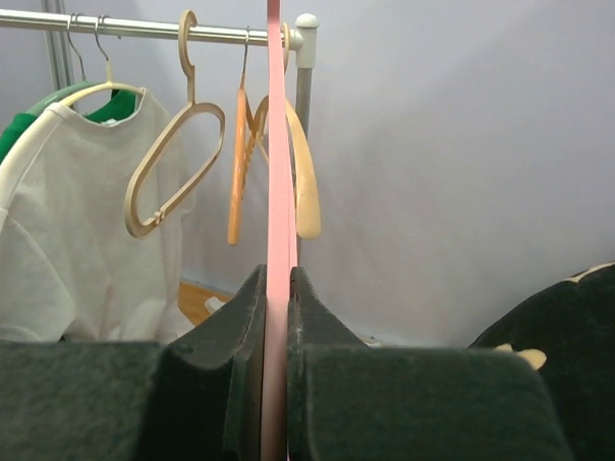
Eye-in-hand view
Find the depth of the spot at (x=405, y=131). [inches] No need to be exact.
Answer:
26 in
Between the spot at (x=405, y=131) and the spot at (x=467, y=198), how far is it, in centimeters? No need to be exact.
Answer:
16 cm
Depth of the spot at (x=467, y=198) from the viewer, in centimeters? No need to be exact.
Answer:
68 cm
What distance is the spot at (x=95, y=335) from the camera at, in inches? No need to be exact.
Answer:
20 in
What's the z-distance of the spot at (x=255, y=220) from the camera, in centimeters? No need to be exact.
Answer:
85 cm
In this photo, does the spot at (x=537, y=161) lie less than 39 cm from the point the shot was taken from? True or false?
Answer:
False
